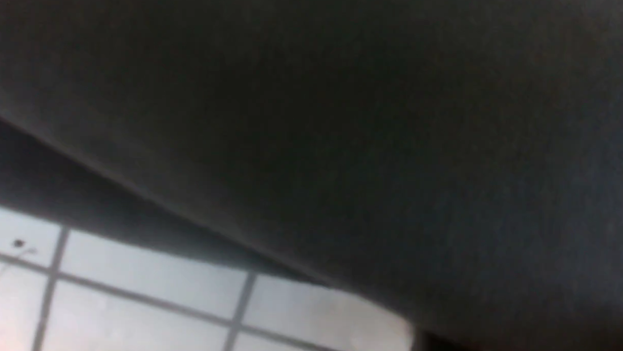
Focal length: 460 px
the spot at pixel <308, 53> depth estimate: 4.1 inches.
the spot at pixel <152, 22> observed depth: 4.1 inches.
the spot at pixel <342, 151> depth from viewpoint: 4.2 inches.
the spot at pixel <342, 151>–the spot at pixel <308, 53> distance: 0.9 inches.
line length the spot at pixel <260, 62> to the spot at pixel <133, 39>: 1.1 inches.
